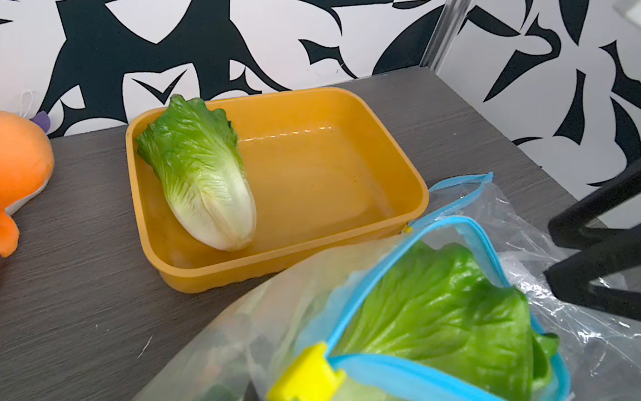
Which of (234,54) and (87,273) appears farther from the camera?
(234,54)

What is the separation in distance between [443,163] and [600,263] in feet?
1.597

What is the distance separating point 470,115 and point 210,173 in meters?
0.560

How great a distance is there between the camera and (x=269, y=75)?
0.661 m

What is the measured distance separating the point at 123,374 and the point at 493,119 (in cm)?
76.9

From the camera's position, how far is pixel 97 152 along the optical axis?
1.603ft

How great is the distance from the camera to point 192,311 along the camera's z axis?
39.7 centimetres

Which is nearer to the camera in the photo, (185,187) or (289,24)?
(185,187)

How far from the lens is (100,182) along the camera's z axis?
46.0 centimetres

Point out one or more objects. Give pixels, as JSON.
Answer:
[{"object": "yellow slider", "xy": [307, 382]}]

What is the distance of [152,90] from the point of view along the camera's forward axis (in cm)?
54.2

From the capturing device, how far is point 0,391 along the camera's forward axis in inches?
11.88

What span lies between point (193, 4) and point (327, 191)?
12.32 inches

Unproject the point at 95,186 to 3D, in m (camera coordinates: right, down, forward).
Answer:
(-0.300, -0.018, 0.455)

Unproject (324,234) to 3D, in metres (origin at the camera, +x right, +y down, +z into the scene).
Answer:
(0.002, 0.041, 0.497)

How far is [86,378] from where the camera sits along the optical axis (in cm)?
32.9

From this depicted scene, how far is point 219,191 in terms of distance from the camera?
1.261 ft

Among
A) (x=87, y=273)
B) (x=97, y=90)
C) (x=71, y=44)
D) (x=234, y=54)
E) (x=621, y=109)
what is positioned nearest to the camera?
(x=87, y=273)
